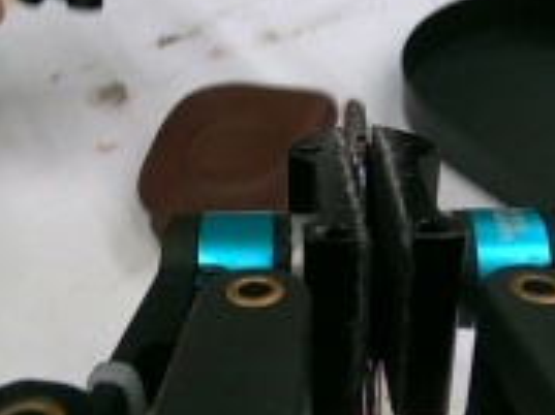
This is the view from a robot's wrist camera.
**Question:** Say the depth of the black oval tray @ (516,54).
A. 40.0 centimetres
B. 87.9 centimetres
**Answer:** A.

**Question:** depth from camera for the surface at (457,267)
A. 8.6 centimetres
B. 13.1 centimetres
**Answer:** A.

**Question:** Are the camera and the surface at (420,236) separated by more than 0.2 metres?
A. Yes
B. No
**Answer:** B.

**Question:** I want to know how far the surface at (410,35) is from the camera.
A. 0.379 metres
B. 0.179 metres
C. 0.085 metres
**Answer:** A.

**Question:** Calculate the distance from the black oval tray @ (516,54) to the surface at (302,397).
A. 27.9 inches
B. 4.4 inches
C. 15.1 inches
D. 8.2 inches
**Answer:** C.

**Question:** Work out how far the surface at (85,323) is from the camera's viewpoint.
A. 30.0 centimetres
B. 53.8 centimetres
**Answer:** A.

